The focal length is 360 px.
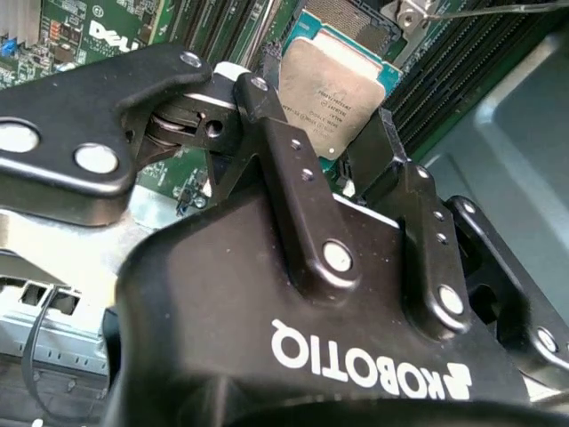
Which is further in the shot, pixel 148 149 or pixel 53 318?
pixel 53 318

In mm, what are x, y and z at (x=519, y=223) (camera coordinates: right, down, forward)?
(105, 5, 155)

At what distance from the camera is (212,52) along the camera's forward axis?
184mm

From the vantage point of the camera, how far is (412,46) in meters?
0.182

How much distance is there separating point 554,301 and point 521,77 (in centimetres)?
12.4

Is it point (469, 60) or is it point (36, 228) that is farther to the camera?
point (469, 60)

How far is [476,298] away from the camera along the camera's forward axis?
99 millimetres

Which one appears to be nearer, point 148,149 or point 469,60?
point 148,149

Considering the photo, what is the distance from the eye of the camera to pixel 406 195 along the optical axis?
3.99 inches

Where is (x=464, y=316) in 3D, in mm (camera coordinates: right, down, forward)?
(35, 20, 68)

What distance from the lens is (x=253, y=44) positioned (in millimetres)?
182

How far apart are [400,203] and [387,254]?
0.027 meters

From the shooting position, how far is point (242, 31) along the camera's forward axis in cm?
17.7

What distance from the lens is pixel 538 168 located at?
6.30 inches

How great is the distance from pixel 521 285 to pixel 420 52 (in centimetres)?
13.9

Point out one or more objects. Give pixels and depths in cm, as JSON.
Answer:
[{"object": "cpu", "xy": [334, 93], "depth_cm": 13.0}]

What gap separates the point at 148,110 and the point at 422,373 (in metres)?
0.079

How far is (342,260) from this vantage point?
6.2 cm
